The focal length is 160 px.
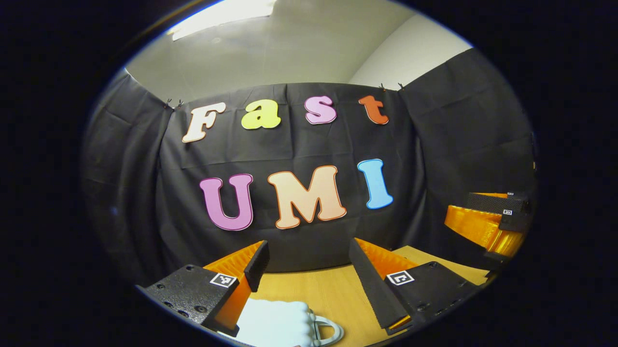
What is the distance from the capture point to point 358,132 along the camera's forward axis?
0.86m

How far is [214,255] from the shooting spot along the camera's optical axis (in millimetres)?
605

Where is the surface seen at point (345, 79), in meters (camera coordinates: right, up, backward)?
(0.588, 1.743, -1.944)

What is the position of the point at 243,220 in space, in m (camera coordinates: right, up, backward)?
(-0.307, -0.234, -0.649)

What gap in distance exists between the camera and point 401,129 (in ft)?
3.05

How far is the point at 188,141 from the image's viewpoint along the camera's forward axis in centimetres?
68.2

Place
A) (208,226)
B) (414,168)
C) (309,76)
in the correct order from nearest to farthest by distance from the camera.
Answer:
(208,226)
(414,168)
(309,76)

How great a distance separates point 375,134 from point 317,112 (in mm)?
394

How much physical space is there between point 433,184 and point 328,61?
2.12 metres

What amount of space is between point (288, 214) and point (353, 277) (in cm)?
50.3

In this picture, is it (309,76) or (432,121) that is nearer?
(432,121)

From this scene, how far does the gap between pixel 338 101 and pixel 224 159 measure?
772 millimetres

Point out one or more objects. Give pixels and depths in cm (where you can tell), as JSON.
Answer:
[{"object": "small white ribbed case", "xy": [275, 322]}, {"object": "wooden table", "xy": [328, 289], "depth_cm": 52.3}, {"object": "pale loop handle", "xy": [330, 331]}]

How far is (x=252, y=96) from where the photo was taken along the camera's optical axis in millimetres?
795

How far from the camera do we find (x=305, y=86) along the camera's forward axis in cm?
85.6

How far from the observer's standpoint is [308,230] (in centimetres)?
70.2

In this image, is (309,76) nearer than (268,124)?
No

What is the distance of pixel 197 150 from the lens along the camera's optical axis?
66.4 cm
